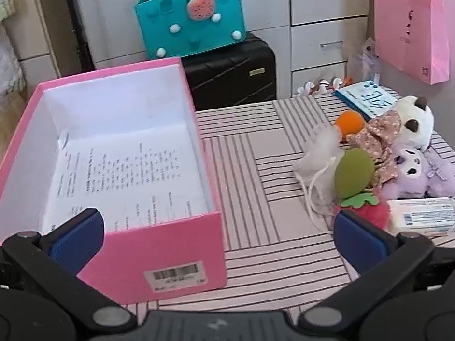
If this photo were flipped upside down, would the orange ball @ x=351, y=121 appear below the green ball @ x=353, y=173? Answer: yes
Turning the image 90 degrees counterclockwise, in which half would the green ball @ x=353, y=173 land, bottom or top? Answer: top
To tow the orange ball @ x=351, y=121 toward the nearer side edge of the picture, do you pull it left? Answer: no
